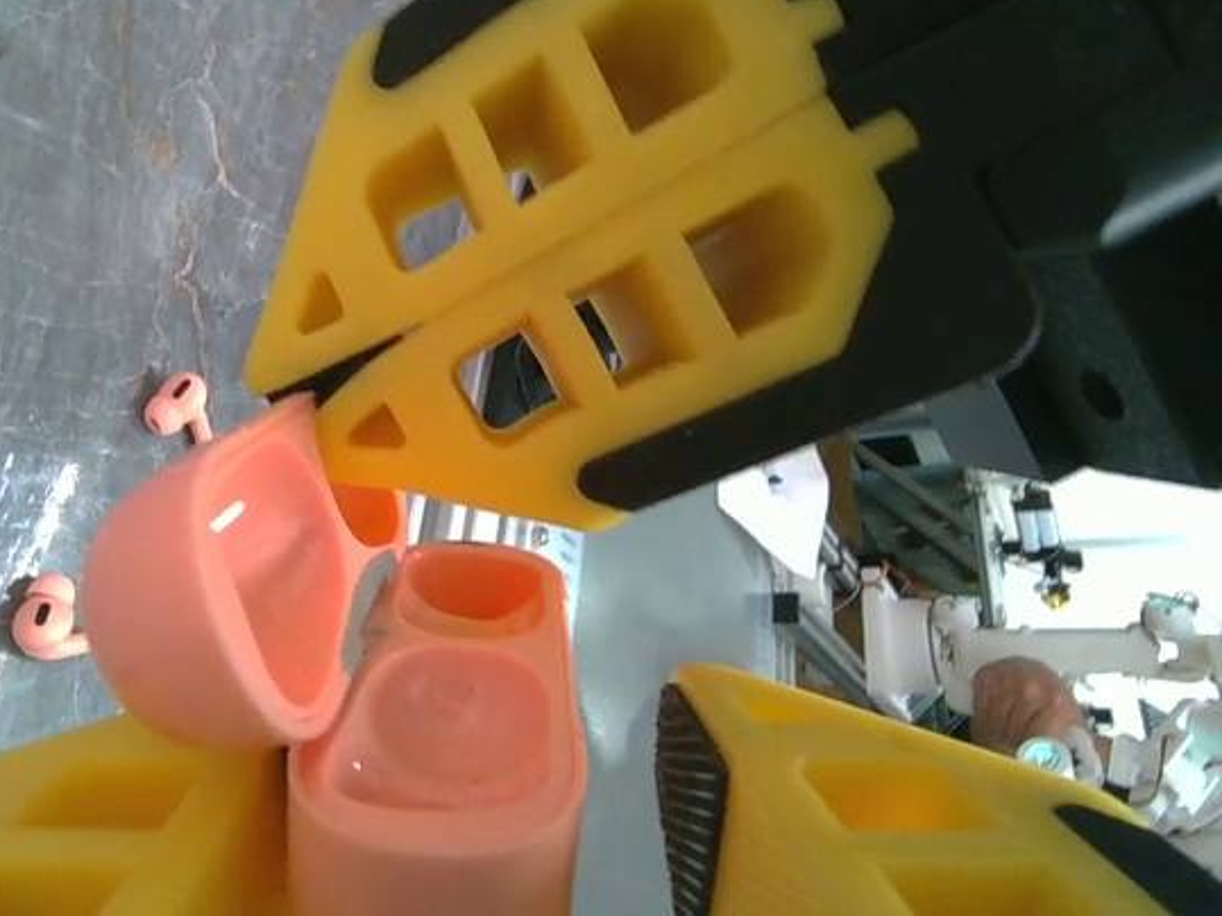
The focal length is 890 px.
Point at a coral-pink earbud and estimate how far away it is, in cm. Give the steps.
Position in the image: (46, 633)
Edges: (36, 578), (54, 658)
Size in pixels = sqrt((54 - 36)**2 + (658 - 578)**2) = 82 px
Physical size ~ 2.3 cm
Depth = focal length * physical size / size in pixels = 890 * 2.3 / 82 = 25.0 cm
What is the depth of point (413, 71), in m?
0.079
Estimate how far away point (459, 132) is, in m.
0.078
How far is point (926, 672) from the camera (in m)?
0.962
